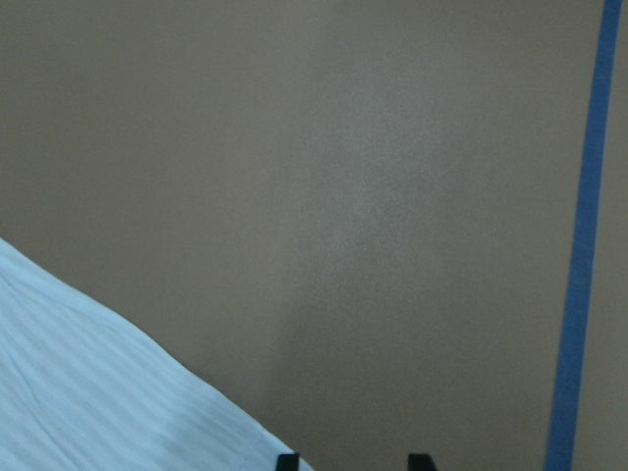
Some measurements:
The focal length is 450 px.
Which is closer: the point at (581, 149), the point at (177, 297)?

The point at (177, 297).

